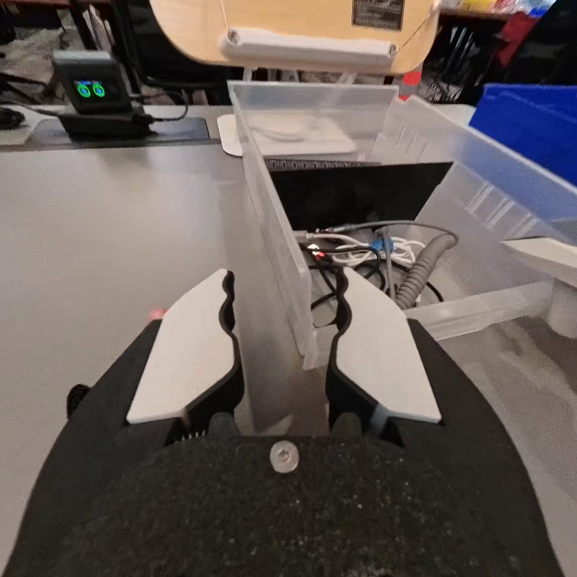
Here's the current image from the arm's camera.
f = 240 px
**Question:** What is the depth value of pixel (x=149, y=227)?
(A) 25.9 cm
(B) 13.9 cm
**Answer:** (A)

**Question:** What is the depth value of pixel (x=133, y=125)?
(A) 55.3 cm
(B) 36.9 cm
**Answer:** (B)

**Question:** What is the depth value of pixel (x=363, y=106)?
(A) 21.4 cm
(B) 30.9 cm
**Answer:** (B)

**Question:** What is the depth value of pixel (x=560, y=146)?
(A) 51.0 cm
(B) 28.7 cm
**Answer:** (B)

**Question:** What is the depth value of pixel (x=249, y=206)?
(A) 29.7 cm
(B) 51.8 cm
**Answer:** (A)

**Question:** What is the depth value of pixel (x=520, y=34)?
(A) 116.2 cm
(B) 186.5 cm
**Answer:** (B)

